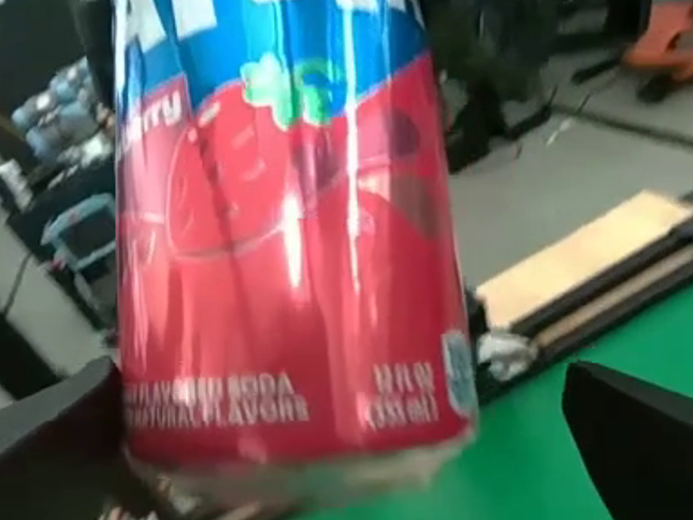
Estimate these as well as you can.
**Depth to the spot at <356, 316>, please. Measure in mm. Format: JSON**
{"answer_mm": 88}

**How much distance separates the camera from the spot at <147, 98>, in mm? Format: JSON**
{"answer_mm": 96}

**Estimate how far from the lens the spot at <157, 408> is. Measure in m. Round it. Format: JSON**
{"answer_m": 0.09}

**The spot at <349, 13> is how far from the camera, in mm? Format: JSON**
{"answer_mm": 95}

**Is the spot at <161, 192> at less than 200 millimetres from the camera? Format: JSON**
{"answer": true}

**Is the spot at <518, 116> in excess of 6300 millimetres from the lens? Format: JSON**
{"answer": false}

